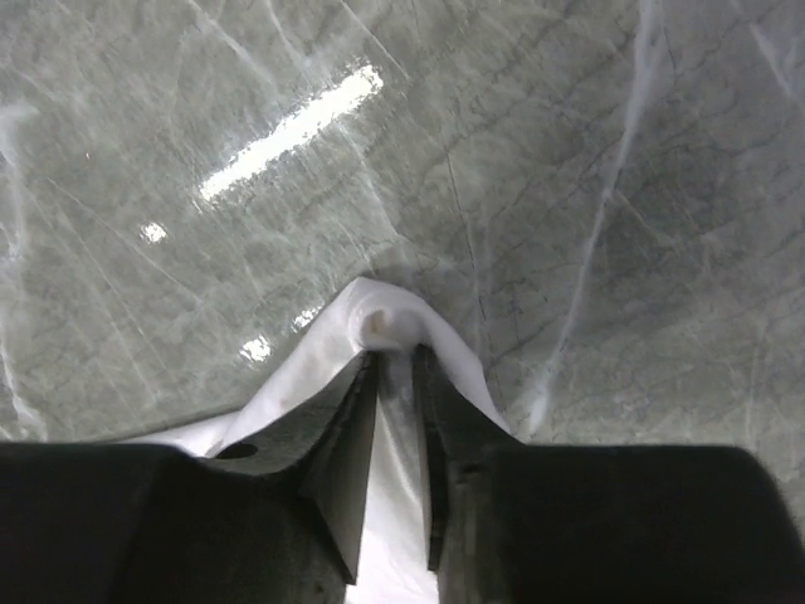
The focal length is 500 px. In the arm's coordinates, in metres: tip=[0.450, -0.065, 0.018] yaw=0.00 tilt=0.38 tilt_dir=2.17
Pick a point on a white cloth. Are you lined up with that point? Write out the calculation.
White cloth: pixel (379, 317)
Spot straight below the gripper: (395, 360)
Error right in the image ≈ -0.004 m
Error up in the image ≈ 0.017 m
Image right, in the arm's axes = (cos(yaw), sin(yaw)) = (cos(0.00), sin(0.00)) = (1.000, 0.000)
Image up, in the arm's axes = (-sin(yaw), cos(yaw)) = (0.000, 1.000)
Move = error right × image right + error up × image up = -0.004 × (1.000, 0.000) + 0.017 × (0.000, 1.000) = (-0.004, 0.017) m
Goal = tip + move = (0.450, -0.065) + (-0.004, 0.017) = (0.446, -0.048) m
Distance to move = √((-0.004)² + 0.017²) = 0.017 m
Lined up (within 0.02 m)? 0.017 < 0.02, so yes
